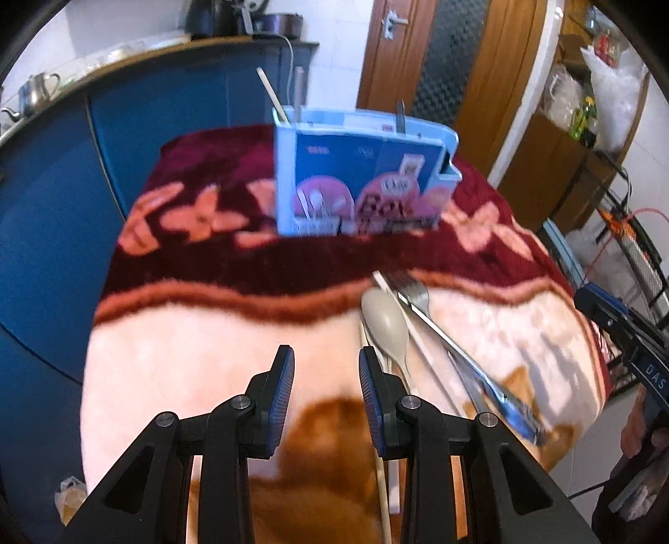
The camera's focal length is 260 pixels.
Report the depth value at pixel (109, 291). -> 18.0 cm.
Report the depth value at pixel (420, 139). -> 17.6 cm.
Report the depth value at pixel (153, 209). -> 24.7 cm.
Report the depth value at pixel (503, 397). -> 15.7 cm.
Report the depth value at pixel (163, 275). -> 19.7 cm.
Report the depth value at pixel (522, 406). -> 15.2 cm.
